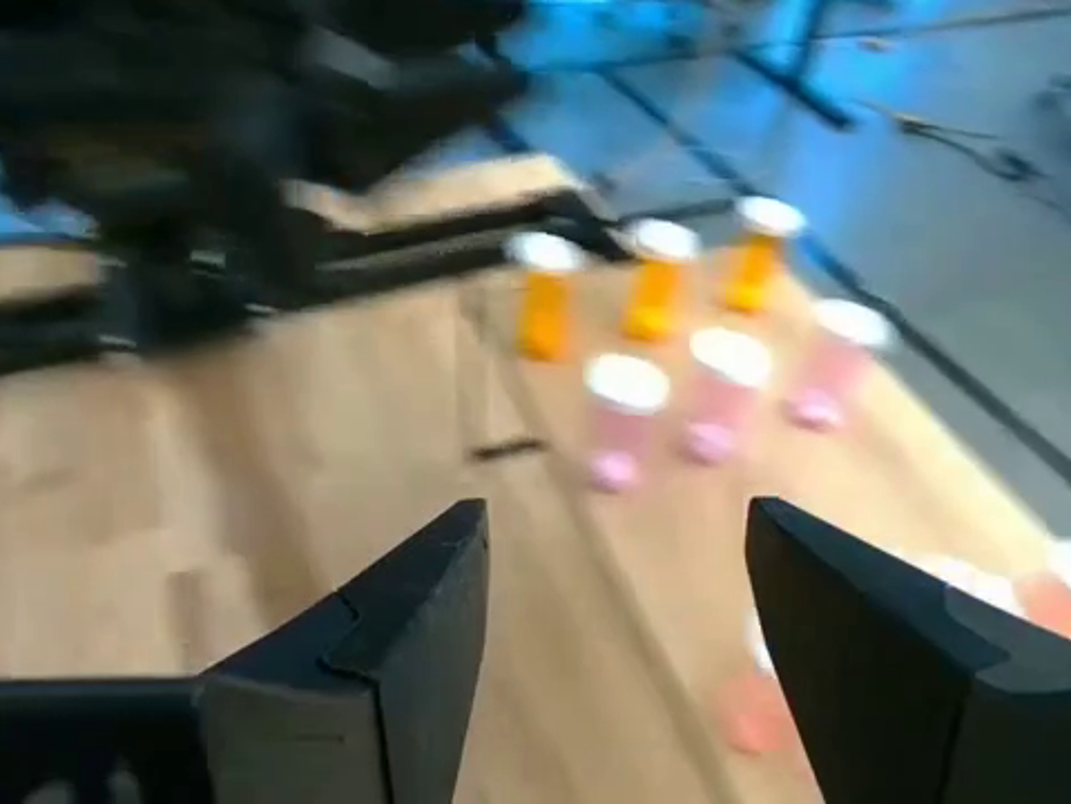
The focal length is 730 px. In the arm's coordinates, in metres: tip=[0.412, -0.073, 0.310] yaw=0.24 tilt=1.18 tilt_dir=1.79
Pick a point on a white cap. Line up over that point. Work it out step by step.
White cap: at (628, 380)
Going straight down, the gripper lands: below the picture
Offset right in the picture ≈ 0.020 m
Offset up in the picture ≈ 0.150 m
Picture right, in the arm's axes = (cos(yaw), sin(yaw)) = (cos(0.24), sin(0.24)) = (0.971, 0.238)
Picture up, in the arm's axes = (-sin(yaw), cos(yaw)) = (-0.238, 0.971)
Move = offset right × picture right + offset up × picture up = 0.020 × (0.971, 0.238) + 0.150 × (-0.238, 0.971) = (-0.016, 0.150) m
Target = tip + move = (0.412, -0.073) + (-0.016, 0.150) = (0.396, 0.077) m
Distance to move = √((-0.016)² + 0.150²) = 0.151 m
Lined up before moving (within 0.02 m)? 0.151 ≥ 0.02, so no
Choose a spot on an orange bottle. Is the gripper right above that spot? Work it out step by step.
Orange bottle: at (773, 222)
Going straight down, the gripper lands: below the picture
Offset right in the picture ≈ 0.104 m
Offset up in the picture ≈ 0.274 m
Picture right, in the arm's axes = (cos(yaw), sin(yaw)) = (cos(0.24), sin(0.24)) = (0.971, 0.238)
Picture up, in the arm's axes = (-sin(yaw), cos(yaw)) = (-0.238, 0.971)
Move = offset right × picture right + offset up × picture up = 0.104 × (0.971, 0.238) + 0.274 × (-0.238, 0.971) = (0.036, 0.291) m
Target = tip + move = (0.412, -0.073) + (0.036, 0.291) = (0.448, 0.218) m
Distance to move = √(0.036² + 0.291²) = 0.293 m
Lined up (within 0.02 m)? 0.293 ≥ 0.02, so no
